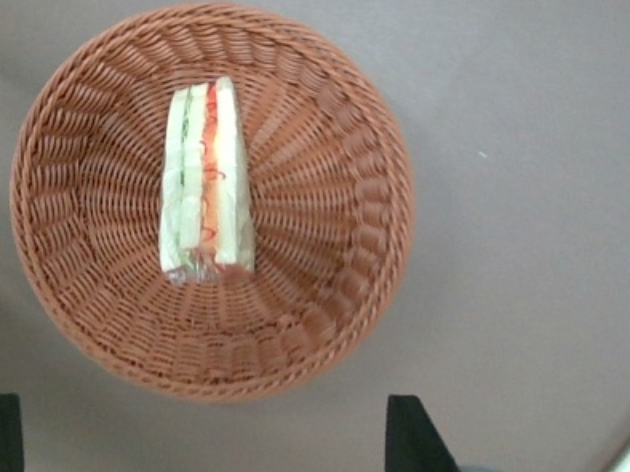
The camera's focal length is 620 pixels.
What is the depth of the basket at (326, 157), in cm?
45.0
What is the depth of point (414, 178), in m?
0.49
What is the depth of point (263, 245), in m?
0.49
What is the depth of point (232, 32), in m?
0.43
